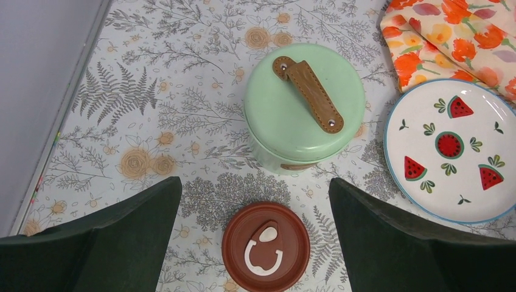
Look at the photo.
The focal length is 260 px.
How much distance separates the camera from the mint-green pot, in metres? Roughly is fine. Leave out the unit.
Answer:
0.22
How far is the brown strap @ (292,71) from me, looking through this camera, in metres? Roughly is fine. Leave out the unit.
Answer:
0.21
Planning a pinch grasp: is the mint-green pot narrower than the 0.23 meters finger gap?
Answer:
Yes
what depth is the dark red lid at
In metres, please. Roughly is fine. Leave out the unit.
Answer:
0.33
